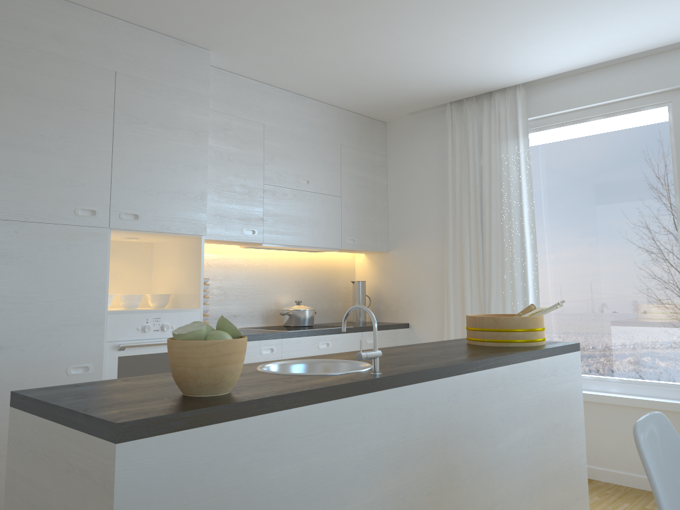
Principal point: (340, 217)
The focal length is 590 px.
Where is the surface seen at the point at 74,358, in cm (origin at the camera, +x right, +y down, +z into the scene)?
(-130, 69, 287)

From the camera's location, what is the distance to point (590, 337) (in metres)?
3.97

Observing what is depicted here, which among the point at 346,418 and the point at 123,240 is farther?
the point at 123,240

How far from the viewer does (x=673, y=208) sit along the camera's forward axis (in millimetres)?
3694

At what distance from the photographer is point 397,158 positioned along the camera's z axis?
5118 mm

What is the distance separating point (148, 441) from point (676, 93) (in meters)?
3.76

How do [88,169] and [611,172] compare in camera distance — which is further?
[611,172]

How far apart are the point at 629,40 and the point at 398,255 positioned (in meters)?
2.38

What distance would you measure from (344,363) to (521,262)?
7.89 ft

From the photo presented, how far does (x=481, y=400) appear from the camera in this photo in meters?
2.19

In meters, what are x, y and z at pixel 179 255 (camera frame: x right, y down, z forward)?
(-1.00, 0.23, 3.65)

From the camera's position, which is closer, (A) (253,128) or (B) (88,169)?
(B) (88,169)

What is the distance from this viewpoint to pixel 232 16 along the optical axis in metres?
3.20

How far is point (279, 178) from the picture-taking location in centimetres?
424

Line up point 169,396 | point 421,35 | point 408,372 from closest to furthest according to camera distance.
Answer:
point 169,396 < point 408,372 < point 421,35

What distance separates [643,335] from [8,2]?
4049 millimetres

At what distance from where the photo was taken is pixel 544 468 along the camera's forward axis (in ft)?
8.26

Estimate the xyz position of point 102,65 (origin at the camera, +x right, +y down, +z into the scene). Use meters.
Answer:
(-1.26, -0.81, 3.12)

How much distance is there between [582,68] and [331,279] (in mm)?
2569

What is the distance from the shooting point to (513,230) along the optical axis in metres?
4.22

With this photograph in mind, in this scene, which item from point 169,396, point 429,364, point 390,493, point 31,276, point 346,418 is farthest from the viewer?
point 31,276

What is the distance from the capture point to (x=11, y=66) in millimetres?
2788

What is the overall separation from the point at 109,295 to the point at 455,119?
2.88 metres
